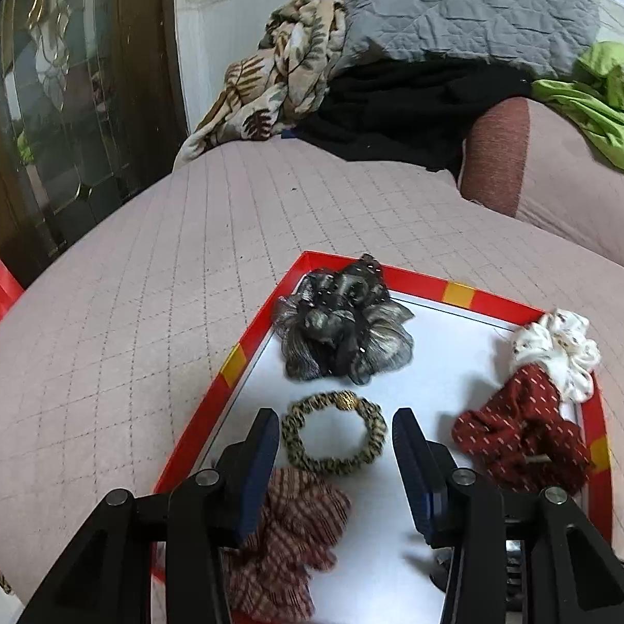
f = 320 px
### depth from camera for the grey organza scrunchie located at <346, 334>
~0.186 metres

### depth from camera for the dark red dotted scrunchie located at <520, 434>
~0.154 metres

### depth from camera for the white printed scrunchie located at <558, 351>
~0.178 metres

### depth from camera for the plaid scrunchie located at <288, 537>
~0.123 metres

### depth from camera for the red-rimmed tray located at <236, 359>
~0.198 metres

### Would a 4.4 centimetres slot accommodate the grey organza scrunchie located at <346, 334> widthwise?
no

